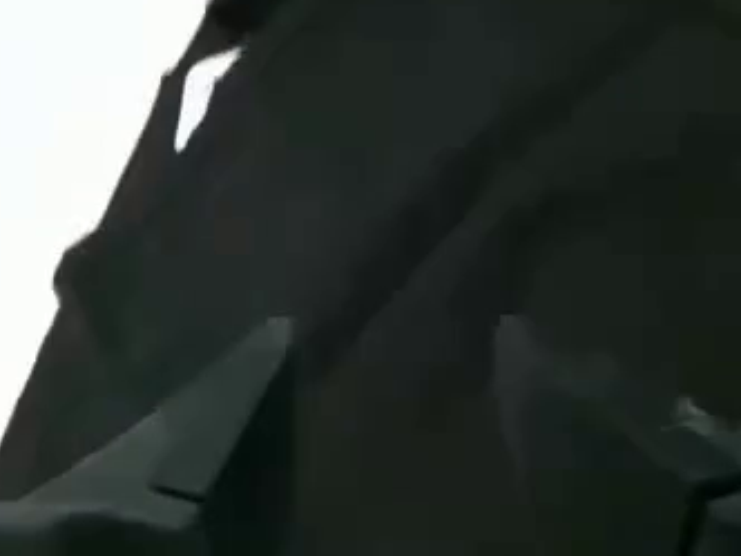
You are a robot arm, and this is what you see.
Left or right of the gripper: the towel at (568, 161)?
(A) left
(B) right
B
Is the gripper going to be short of the towel at (568, 161) even after moving 30 centimeters in the direction it points?
(A) Yes
(B) No
B
